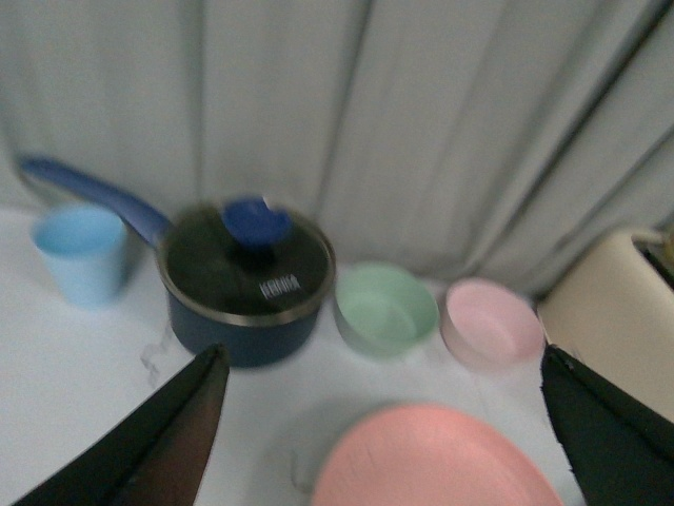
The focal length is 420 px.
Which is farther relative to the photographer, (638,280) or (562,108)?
(638,280)

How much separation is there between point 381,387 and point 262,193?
0.241 metres

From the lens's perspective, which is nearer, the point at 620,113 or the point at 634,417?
the point at 634,417

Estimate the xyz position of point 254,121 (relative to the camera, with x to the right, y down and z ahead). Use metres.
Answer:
(-0.076, -0.127, 0.390)

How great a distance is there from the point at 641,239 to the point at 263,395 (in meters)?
0.446

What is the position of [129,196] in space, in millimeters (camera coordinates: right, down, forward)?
(-212, -64, 427)

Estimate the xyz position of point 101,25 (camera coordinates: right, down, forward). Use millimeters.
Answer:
(-191, -189, 338)

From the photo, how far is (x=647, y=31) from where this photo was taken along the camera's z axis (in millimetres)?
339

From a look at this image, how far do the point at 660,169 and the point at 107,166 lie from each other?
0.566 meters

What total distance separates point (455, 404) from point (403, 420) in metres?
0.080

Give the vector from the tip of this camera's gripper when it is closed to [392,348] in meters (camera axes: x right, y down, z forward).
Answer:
(0.049, 0.071, 0.336)

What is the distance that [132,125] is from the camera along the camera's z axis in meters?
0.402

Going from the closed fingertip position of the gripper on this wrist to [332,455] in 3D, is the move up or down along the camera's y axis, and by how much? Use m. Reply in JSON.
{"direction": "down", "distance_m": 0.143}

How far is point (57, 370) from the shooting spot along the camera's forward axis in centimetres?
37.9

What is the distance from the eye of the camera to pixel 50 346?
394 mm

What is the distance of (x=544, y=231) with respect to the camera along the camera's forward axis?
47.3cm

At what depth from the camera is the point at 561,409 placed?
9.1cm

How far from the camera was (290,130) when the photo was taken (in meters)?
0.396

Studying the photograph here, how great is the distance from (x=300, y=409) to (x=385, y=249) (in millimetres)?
214

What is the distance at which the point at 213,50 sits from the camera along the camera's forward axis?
0.340 metres

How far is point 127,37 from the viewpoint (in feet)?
1.129

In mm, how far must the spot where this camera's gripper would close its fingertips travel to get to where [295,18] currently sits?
307

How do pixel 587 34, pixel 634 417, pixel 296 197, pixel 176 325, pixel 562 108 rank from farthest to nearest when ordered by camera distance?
pixel 296 197 > pixel 176 325 > pixel 562 108 > pixel 587 34 > pixel 634 417

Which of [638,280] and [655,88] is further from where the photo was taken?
[638,280]

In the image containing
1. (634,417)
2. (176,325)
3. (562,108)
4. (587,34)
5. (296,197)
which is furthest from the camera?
(296,197)

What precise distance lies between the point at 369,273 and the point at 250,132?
8.40 inches

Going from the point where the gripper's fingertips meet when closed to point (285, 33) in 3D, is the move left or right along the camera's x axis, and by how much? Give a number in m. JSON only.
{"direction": "left", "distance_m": 0.049}
